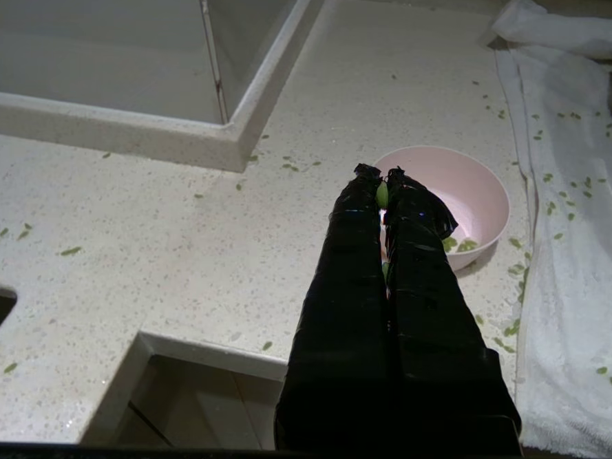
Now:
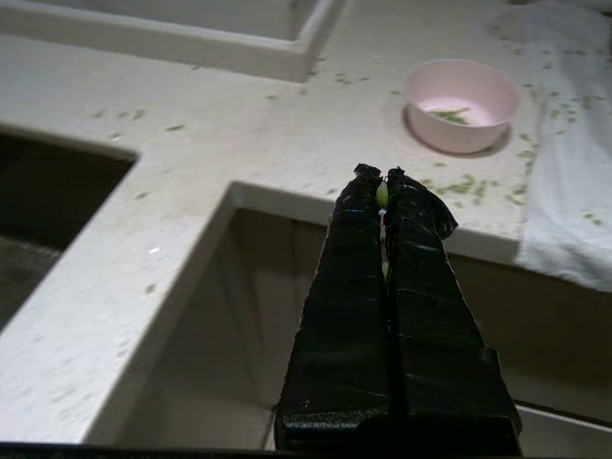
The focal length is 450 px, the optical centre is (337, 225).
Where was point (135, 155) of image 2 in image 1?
[15, 294]
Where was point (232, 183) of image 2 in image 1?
[137, 336]
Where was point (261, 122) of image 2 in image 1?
[183, 235]
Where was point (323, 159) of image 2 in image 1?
[260, 292]
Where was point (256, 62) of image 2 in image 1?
[180, 149]
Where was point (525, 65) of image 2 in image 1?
[512, 134]
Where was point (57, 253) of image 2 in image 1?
out of view
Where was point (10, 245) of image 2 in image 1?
out of view
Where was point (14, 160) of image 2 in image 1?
out of view
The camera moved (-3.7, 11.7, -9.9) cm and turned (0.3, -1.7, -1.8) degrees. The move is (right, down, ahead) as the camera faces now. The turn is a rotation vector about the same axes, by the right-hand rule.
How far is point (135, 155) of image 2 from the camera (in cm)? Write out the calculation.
In image 1: (15, 294)
Lens distortion: small
With the camera's turn undone = (15, 294) rotated by (-0.3, 1.7, 1.8) degrees = (33, 285)
Shift in y = 285 - 155 = 130 px
Pixels from centre = 285 - 225 = 60 px
Depth = (focal length × move down - pixels from centre × move ahead) / shift = (450 × 11.7 - 60 × (-9.9)) / 130 = (5265 - (-594)) / 130 = 5859 / 130 = 45.1 cm
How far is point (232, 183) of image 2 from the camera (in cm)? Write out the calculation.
In image 1: (137, 336)
Lens distortion: small
With the camera's turn undone = (137, 336) rotated by (-0.3, 1.7, 1.8) degrees = (149, 331)
Shift in y = 331 - 183 = 148 px
Pixels from centre = 331 - 225 = 106 px
Depth = (focal length × move down - pixels from centre × move ahead) / shift = (450 × 11.7 - 106 × (-9.9)) / 148 = (5265 - (-1049.4)) / 148 = 6314.4 / 148 = 42.7 cm
